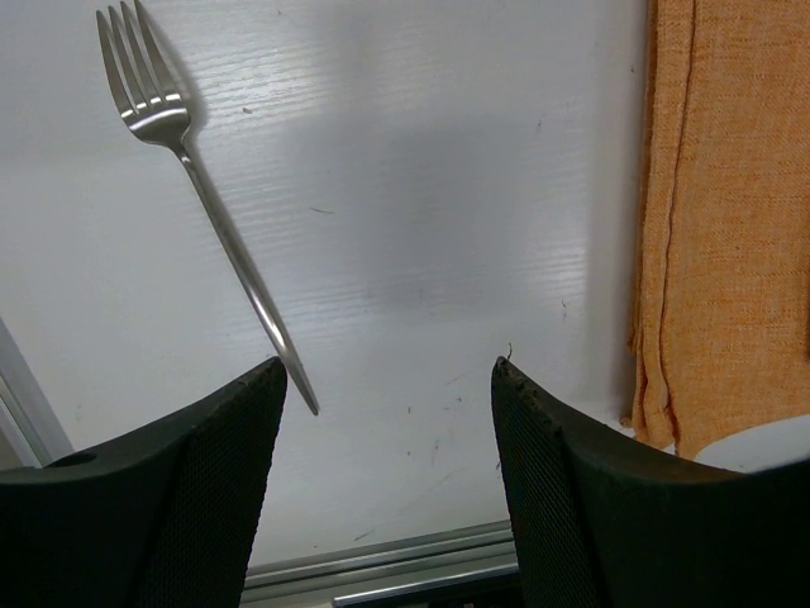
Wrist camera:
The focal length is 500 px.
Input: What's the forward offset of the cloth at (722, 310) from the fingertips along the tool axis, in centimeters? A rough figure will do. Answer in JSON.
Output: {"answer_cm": 10}
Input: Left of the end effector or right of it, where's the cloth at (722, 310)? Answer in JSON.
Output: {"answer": "right"}
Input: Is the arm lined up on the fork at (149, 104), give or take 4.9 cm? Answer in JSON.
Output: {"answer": false}
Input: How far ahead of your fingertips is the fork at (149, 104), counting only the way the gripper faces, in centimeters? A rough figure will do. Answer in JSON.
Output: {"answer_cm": 12}
